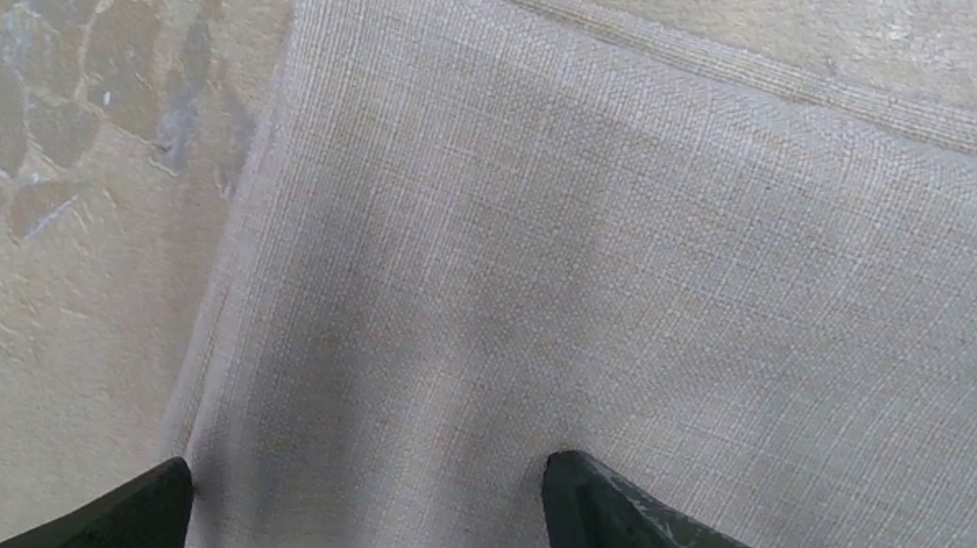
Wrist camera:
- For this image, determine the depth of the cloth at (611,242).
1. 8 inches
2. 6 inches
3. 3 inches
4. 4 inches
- 2
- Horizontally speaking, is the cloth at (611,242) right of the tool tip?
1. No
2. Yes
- 2
